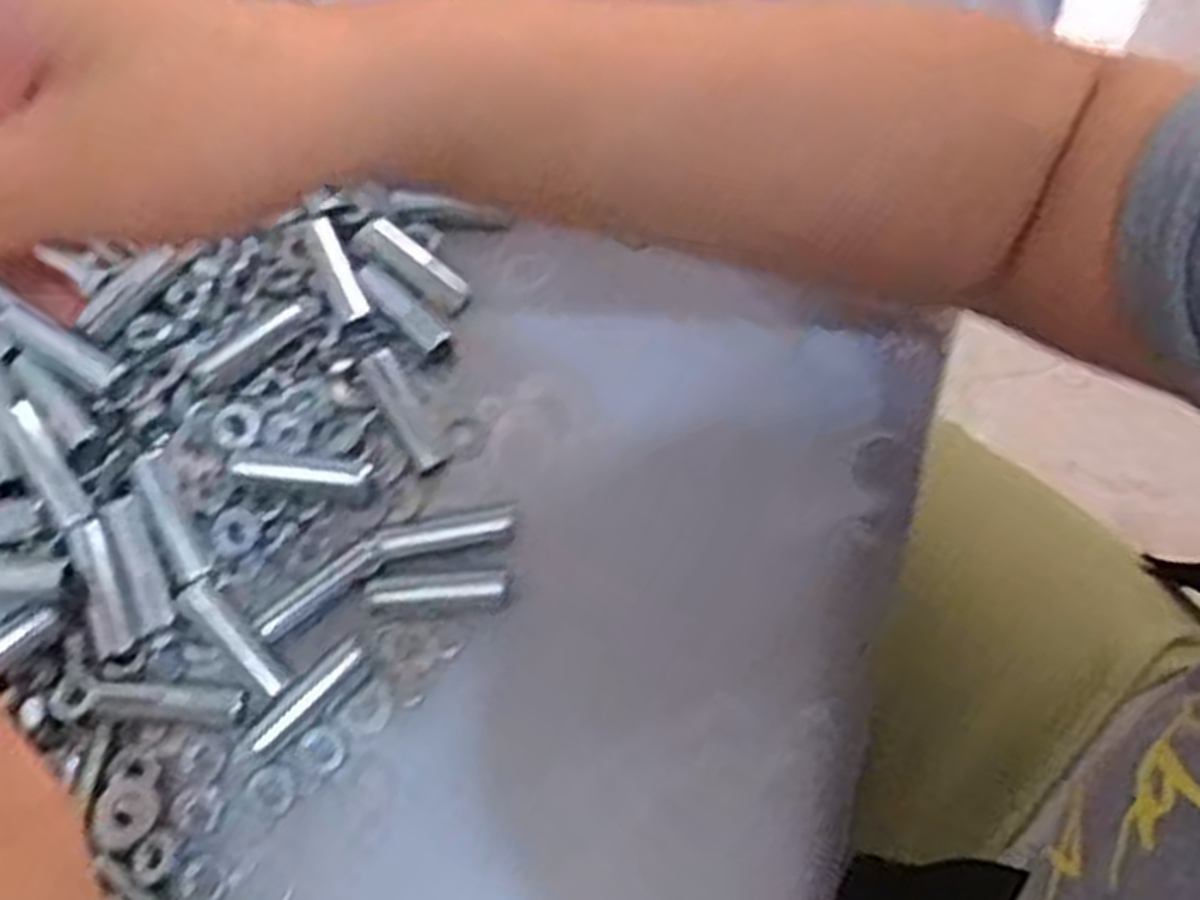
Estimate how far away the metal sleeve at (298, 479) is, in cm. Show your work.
Edges: (225, 469), (373, 485)
Real span ≈ 4.4 cm
Apparent span = √((373 − 225)² + (485 − 469)²) = 149 px
Focal length ≈ 1230 px
Depth = focal length × real span / apparent span = 1230 × 4.4 / 149 = 36.3 cm
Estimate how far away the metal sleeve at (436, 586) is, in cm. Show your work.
Edges: (364, 588), (508, 588)
Real span ≈ 4.1 cm
Apparent span = 508 − 364 = 144 px
Depth = focal length × real span / apparent span = 1230 × 4.1 / 144 = 35.0 cm
